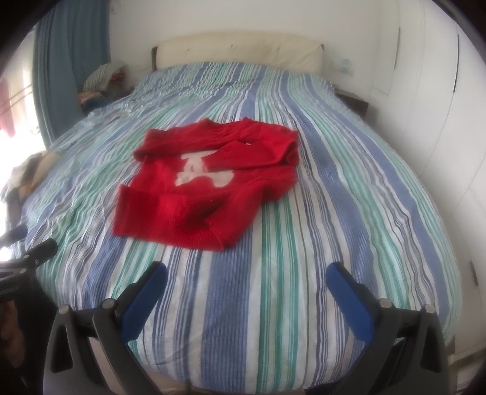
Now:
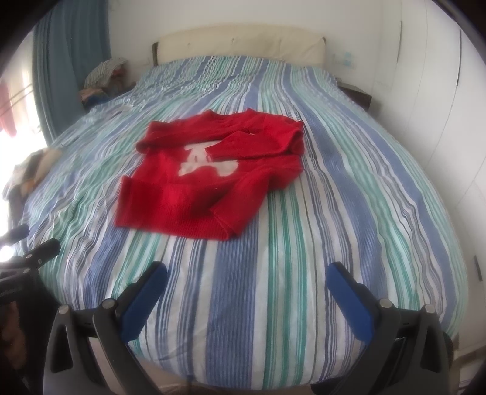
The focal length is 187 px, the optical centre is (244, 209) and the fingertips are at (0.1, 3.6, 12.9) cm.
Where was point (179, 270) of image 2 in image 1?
[175, 278]
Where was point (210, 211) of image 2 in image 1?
[205, 222]
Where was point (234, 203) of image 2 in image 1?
[229, 214]
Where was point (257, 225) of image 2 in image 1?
[251, 236]
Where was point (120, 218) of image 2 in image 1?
[118, 226]
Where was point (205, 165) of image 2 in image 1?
[201, 175]
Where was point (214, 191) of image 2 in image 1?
[210, 202]
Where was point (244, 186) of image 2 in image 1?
[239, 197]
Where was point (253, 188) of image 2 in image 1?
[247, 199]
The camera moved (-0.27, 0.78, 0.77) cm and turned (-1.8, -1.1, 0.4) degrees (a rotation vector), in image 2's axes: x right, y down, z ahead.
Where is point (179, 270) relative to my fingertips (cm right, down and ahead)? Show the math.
Match in image 1: (175, 278)
Lens distortion: too large to triangulate
Estimated depth: about 21.1 cm
Right of the camera: about -8.1 cm
Down from the camera: about 7.5 cm
Offset = (right, down, depth) - fingertips = (-8.1, 7.5, 21.1) - (0.1, 3.6, 12.9) = (-8.2, 3.9, 8.2) cm
Would the fingertips close on that exact spot? no
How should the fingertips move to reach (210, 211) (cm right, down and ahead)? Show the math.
Match in image 1: (205, 222)
Lens distortion: small
Without the rotation = (205, 222) rotated by (1.8, 1.1, -0.4) degrees = (209, 216)
Shift in y = 216 - 211 = 5 px, too small to triangulate
Estimated depth: about 25.6 cm
Right of the camera = (x - centre x) * depth / focal length = (210 - 244) * 25.6 / 187 = -4.7 cm
Down from the camera = (y - centre y) * depth / focal length = (211 - 209) * 25.6 / 187 = 0.3 cm
Offset = (right, down, depth) - fingertips = (-4.7, 0.3, 25.6) - (0.1, 3.6, 12.9) = (-4.8, -3.3, 12.7) cm
Would the fingertips close on that exact spot? no
